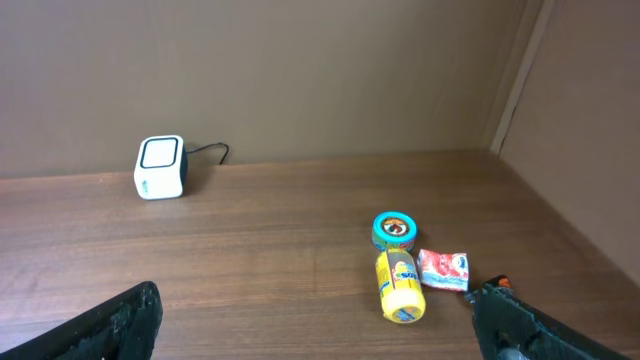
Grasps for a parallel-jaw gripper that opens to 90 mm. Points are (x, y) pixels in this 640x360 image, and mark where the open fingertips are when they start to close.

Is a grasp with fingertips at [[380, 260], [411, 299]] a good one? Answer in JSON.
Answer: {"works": false, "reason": "finger_hits_object"}

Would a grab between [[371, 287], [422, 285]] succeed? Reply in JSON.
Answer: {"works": true}

